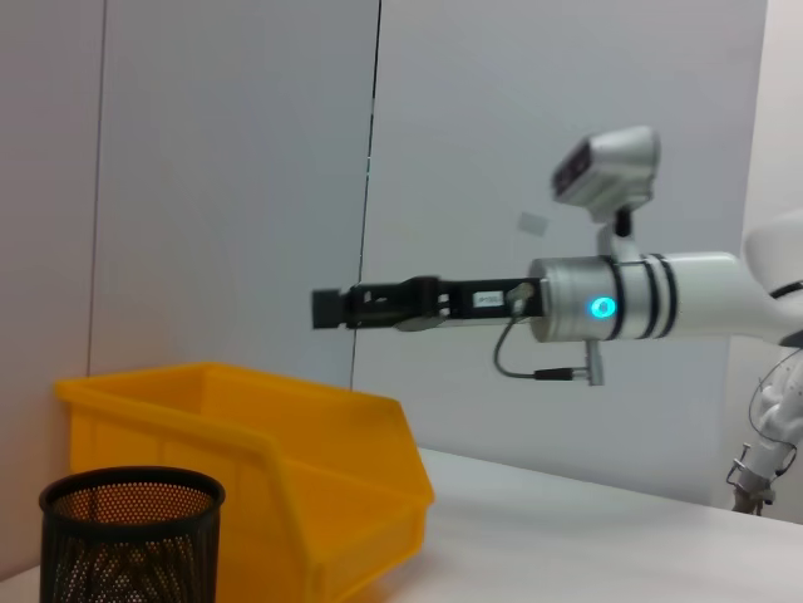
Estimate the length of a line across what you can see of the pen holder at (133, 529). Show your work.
Real size ≈ 7.6 cm
Edges: (42, 535), (218, 535)
Size in pixels = 218 − 42 = 176 px
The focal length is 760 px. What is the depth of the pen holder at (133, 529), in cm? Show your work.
Depth = focal length × real size ÷ size in pixels = 760 × 7.6 ÷ 176 = 32.8 cm
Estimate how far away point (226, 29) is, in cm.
63.3
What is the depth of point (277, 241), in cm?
73.8
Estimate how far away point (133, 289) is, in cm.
56.9
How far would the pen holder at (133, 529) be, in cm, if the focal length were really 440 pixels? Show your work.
Depth = focal length × real size ÷ size in pixels = 440 × 7.6 ÷ 176 = 19.0 cm
